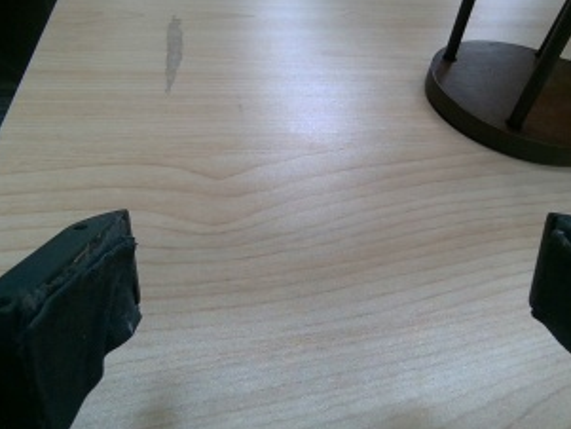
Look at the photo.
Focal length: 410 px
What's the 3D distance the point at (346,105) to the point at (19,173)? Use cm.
My estimate is 15.2 centimetres.

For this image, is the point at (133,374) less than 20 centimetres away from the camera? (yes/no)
yes

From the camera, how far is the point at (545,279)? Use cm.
The point at (545,279) sits about 8.4 centimetres away.

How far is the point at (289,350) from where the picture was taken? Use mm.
Roughly 122 millimetres from the viewpoint.

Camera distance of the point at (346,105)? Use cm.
Maybe 21.6 centimetres.

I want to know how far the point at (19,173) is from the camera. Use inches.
It's 6.4 inches away.

